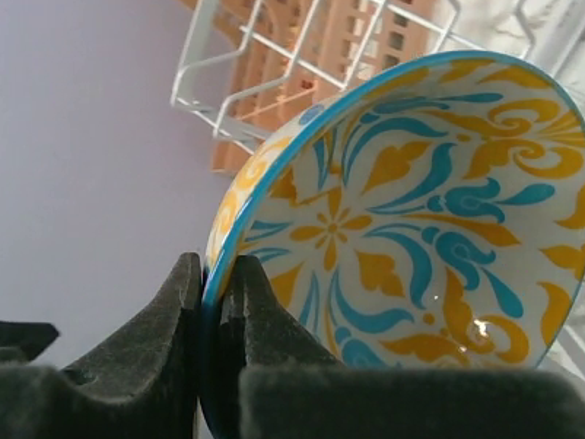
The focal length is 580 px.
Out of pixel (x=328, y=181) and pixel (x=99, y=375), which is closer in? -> Pixel (x=99, y=375)
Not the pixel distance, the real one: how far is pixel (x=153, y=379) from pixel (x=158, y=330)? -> Approx. 0.023 m
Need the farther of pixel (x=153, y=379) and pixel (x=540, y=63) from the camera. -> Pixel (x=540, y=63)
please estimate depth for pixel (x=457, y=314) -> Approx. 0.196 m
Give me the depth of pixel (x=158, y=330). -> Approx. 0.093 m
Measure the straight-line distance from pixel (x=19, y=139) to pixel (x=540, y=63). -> Approx. 0.579 m
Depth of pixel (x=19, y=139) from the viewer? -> Approx. 0.676 m
